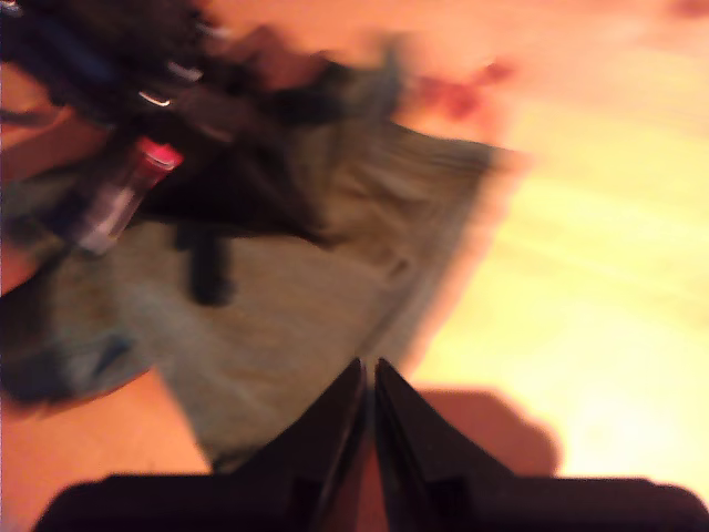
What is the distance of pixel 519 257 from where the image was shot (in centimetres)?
23.5

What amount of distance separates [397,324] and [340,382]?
5.01 inches

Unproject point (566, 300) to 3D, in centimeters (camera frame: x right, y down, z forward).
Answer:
(9.0, 1.5, 22.1)

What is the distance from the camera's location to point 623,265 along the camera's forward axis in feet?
0.72

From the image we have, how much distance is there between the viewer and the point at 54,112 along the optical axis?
1.194 ft

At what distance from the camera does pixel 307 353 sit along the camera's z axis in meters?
0.25

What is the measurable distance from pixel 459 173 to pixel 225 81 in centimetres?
12.3

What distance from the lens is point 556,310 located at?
0.22 meters

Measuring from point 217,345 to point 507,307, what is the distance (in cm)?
14.6

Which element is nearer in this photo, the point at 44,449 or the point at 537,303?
the point at 537,303

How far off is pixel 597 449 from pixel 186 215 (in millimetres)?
194

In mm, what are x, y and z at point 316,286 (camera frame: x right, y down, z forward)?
(-23, 11, 257)

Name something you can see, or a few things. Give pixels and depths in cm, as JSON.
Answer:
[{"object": "underwear", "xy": [299, 277], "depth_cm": 26.1}]

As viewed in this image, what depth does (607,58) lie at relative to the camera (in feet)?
0.87

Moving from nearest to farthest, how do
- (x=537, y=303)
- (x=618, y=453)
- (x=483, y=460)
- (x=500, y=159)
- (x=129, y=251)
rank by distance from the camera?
(x=483, y=460) < (x=618, y=453) < (x=537, y=303) < (x=500, y=159) < (x=129, y=251)

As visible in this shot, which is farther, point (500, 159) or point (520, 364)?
point (500, 159)

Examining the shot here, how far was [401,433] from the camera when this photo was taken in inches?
3.55

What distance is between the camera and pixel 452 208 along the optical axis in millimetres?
254
